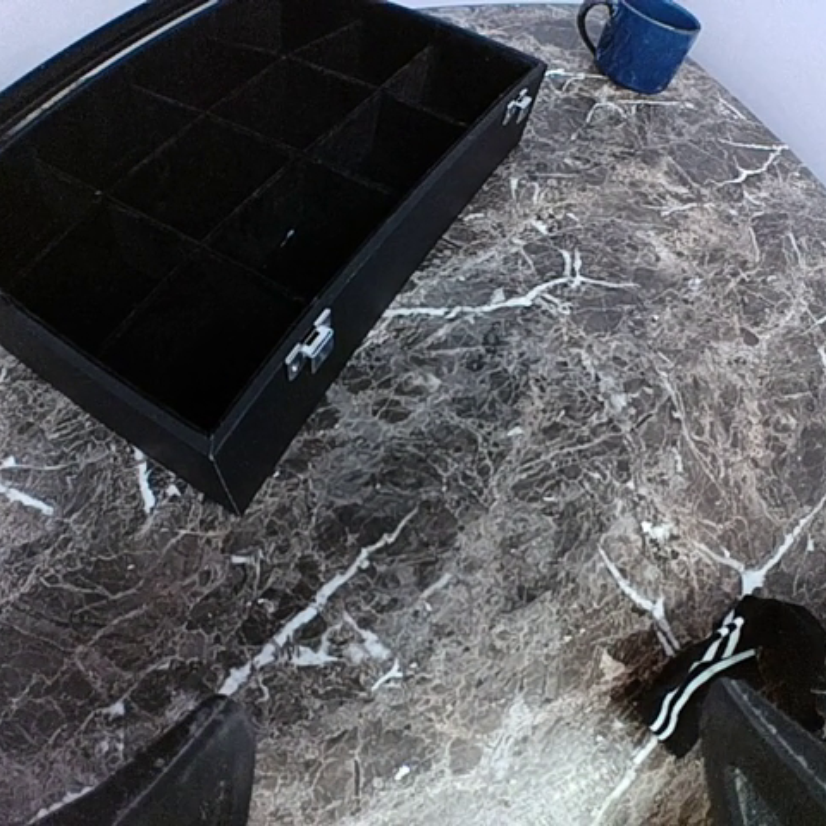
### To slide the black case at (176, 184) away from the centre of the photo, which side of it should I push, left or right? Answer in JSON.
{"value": "right"}

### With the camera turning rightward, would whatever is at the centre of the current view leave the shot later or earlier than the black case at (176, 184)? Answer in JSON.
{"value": "later"}

